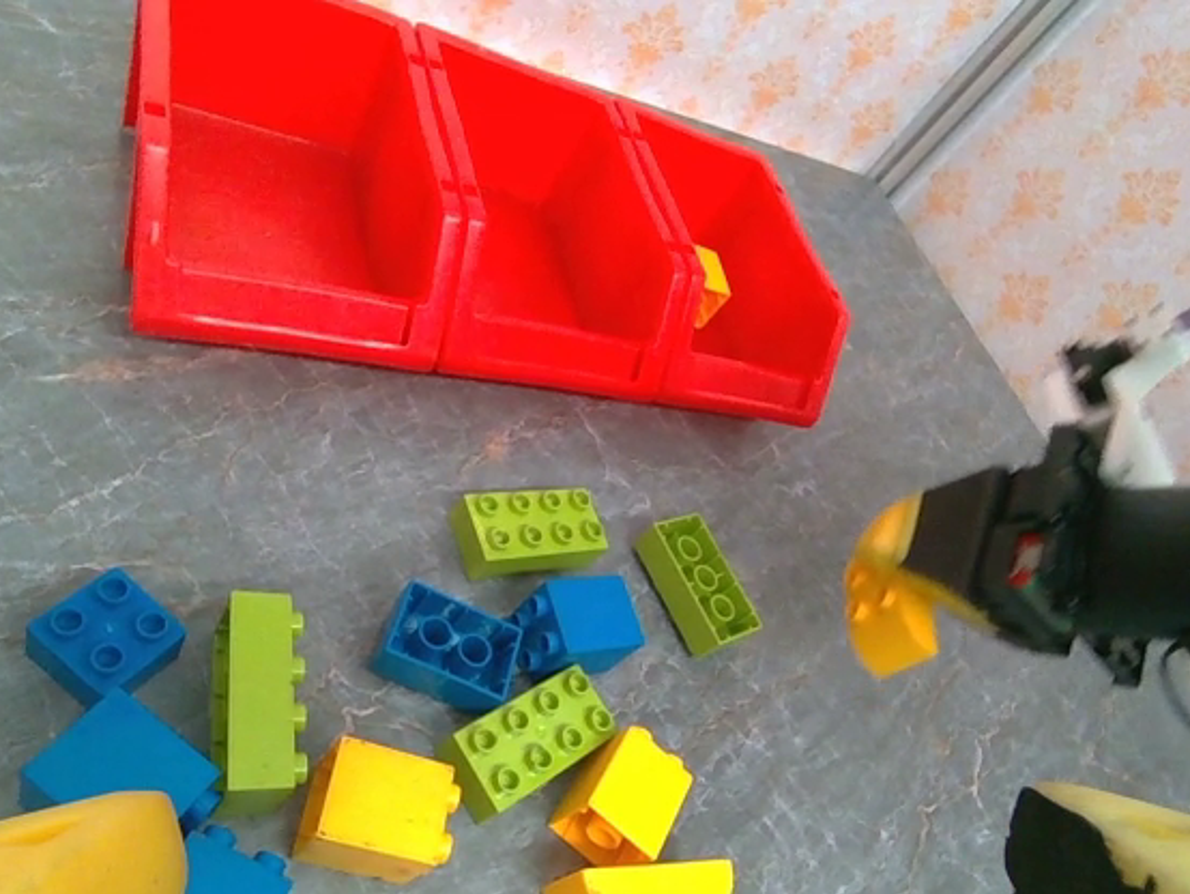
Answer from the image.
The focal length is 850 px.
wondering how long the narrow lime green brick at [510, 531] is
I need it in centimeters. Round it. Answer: 7
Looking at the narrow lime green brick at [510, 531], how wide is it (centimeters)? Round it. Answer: 4
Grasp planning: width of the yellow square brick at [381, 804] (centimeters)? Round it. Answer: 4
